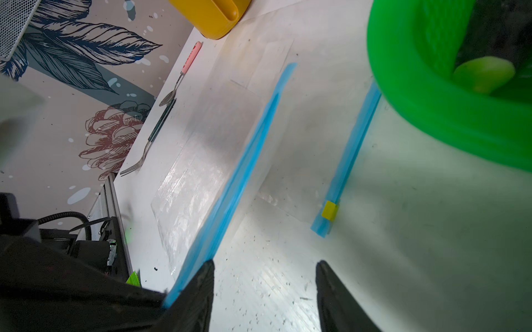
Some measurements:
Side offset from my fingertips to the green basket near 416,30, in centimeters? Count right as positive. 6.8
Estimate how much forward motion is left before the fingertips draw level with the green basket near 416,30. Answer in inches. 1.5
